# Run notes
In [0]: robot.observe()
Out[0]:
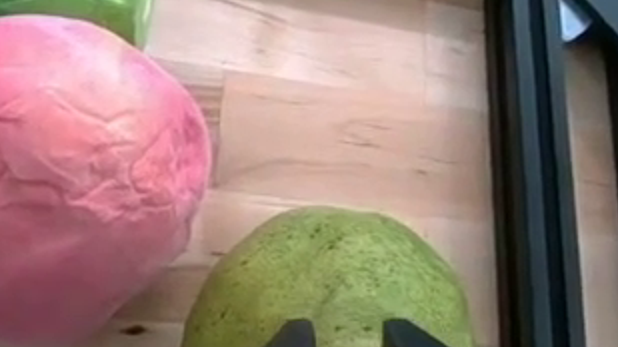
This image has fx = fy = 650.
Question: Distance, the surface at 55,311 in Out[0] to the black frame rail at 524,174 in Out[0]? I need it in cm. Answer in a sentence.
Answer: Taking depth into account, the surface at 55,311 in Out[0] and the black frame rail at 524,174 in Out[0] are 16.2 centimeters apart.

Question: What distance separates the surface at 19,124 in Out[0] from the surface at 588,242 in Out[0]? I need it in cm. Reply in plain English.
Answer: Straight-line distance, the surface at 19,124 in Out[0] to the surface at 588,242 in Out[0]: 19.8 centimeters.

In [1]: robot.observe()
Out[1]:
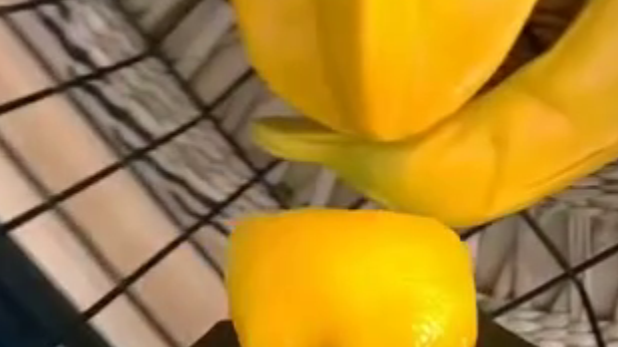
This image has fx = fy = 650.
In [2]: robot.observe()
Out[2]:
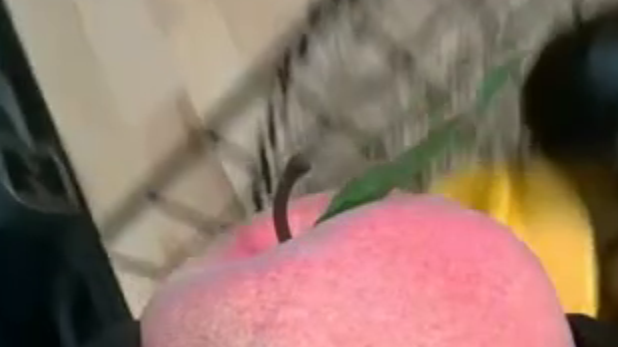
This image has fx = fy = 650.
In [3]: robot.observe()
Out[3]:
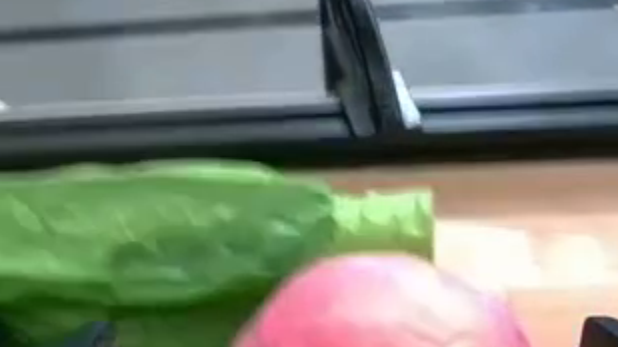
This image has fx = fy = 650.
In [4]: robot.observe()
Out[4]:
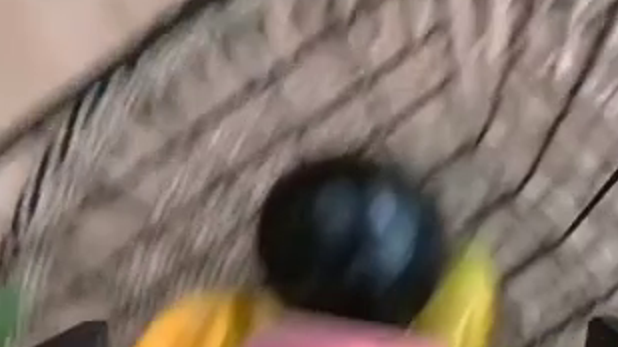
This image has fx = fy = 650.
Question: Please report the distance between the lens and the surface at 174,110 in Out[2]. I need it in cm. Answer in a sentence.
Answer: From where the picture was taken, the surface at 174,110 in Out[2] is about 37.7 centimeters away.

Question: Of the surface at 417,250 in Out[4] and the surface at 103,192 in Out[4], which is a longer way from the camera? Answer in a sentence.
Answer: Of the surface at 417,250 in Out[4] and the surface at 103,192 in Out[4], the camera is farther from the surface at 103,192 in Out[4].

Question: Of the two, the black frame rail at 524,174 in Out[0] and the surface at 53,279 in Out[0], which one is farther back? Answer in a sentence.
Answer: Of the black frame rail at 524,174 in Out[0] and the surface at 53,279 in Out[0], the one farther from the camera is the black frame rail at 524,174 in Out[0].

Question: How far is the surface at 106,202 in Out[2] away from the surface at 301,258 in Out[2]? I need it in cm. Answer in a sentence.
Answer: The 3D distance between the surface at 106,202 in Out[2] and the surface at 301,258 in Out[2] comes to 32.5 centimeters.

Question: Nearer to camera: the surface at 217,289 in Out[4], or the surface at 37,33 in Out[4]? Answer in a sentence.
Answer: Between the surface at 217,289 in Out[4] and the surface at 37,33 in Out[4], the one that comes first in depth is the surface at 217,289 in Out[4].

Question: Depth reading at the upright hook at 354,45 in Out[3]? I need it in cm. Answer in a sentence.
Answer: The upright hook at 354,45 in Out[3] lies at roughly 23.6 centimeters from the camera.

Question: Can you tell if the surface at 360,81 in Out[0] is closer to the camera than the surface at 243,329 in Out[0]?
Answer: No.

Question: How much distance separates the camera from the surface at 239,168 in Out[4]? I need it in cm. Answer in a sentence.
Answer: The depth of the surface at 239,168 in Out[4] is 29.2 centimeters.

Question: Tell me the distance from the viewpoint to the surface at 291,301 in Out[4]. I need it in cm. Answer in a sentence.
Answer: Looking through the camera, the surface at 291,301 in Out[4] is about 19.9 centimeters away.

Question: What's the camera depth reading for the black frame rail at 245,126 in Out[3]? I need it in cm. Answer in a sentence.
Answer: Along the camera's viewing axis, the black frame rail at 245,126 in Out[3] is 24.7 centimeters out.

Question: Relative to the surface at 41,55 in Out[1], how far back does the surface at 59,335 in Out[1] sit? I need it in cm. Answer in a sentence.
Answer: The extra depth of the surface at 59,335 in Out[1] over the surface at 41,55 in Out[1] is 3.8 centimeters.

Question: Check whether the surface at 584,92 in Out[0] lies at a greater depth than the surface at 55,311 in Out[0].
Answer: Yes.

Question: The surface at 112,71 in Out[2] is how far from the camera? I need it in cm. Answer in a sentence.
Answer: The surface at 112,71 in Out[2] lies at roughly 40.4 centimeters from the camera.

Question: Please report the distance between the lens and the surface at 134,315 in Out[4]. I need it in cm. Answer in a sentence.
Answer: The estimated depth of the surface at 134,315 in Out[4] from the camera is 28.1 centimeters.

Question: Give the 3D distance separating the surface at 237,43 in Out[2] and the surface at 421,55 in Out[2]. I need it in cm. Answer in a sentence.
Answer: The estimated distance from the surface at 421,55 in Out[2] to the surface at 237,43 in Out[2] is 10.8 centimeters.

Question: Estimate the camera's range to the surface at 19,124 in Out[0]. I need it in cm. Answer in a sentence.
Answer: The camera is separated from the surface at 19,124 in Out[0] by 13.5 centimeters.

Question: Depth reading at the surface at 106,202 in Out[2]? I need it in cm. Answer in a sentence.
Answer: The z-distance from the camera to the surface at 106,202 in Out[2] is 39.0 centimeters.

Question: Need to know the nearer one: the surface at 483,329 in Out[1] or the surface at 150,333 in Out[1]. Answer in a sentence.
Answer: The surface at 483,329 in Out[1] and the surface at 150,333 in Out[1] differ in depth, and the closer of them is the surface at 483,329 in Out[1].

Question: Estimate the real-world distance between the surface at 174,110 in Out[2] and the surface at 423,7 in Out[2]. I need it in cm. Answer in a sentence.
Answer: Taking depth into account, the surface at 174,110 in Out[2] and the surface at 423,7 in Out[2] are 15.1 centimeters apart.

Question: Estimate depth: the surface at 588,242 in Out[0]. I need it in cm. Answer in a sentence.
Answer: The camera is separated from the surface at 588,242 in Out[0] by 24.0 centimeters.

